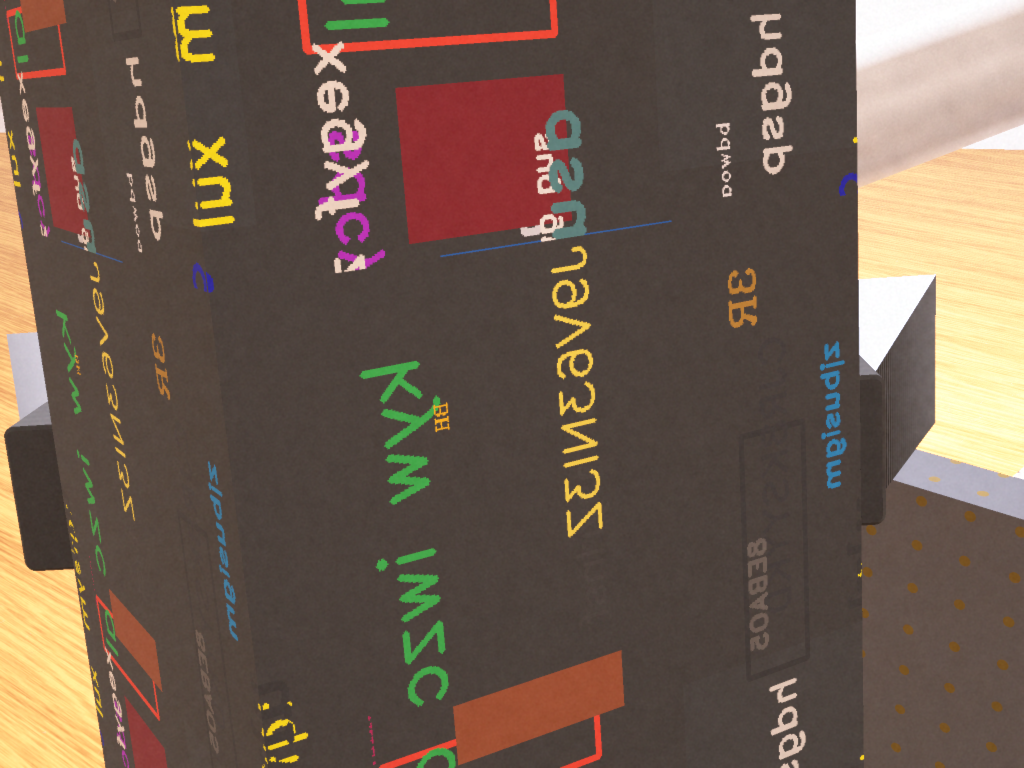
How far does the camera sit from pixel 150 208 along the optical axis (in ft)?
0.371

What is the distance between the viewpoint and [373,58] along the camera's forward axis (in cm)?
10.7

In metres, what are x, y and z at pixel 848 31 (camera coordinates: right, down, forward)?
(0.033, -0.034, 0.132)

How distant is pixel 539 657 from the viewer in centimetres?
12.6

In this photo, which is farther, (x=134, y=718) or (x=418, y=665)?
(x=134, y=718)

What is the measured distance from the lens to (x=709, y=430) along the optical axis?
132 millimetres

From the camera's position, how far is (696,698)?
13.7 cm

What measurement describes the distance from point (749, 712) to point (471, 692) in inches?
1.35

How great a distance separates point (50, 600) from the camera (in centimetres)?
185.0

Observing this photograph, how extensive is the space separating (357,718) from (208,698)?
0.057 ft

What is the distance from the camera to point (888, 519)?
13.81 inches

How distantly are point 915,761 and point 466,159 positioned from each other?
0.306 meters

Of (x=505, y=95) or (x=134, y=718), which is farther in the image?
(x=134, y=718)

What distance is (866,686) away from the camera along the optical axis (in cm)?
37.3

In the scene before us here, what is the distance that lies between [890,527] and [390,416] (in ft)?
0.863

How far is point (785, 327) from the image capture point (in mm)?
134

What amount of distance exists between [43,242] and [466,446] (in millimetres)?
64

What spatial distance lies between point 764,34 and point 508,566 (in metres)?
0.055

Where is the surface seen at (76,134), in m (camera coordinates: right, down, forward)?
(-0.042, -0.024, 0.130)

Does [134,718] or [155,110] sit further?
[134,718]

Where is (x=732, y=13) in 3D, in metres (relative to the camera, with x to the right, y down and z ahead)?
(0.020, -0.034, 0.125)
